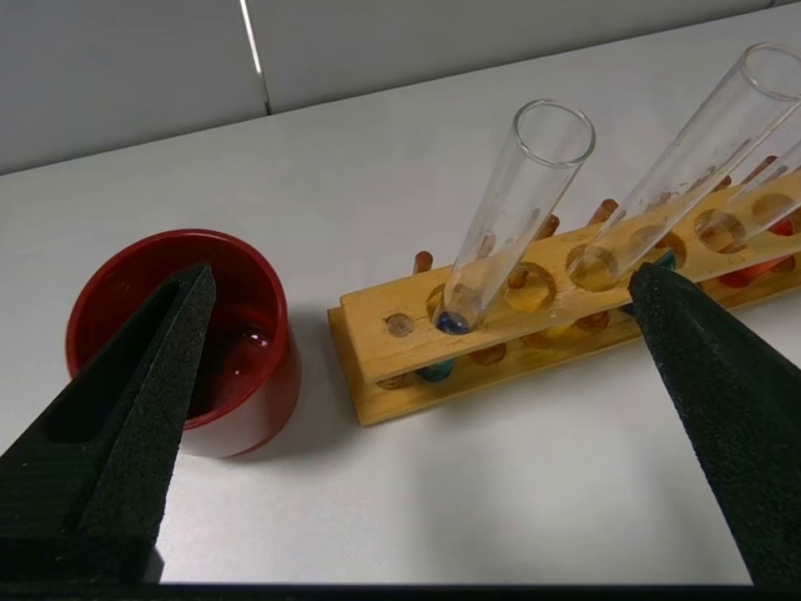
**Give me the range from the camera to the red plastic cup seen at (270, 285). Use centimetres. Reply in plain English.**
21.1 cm.

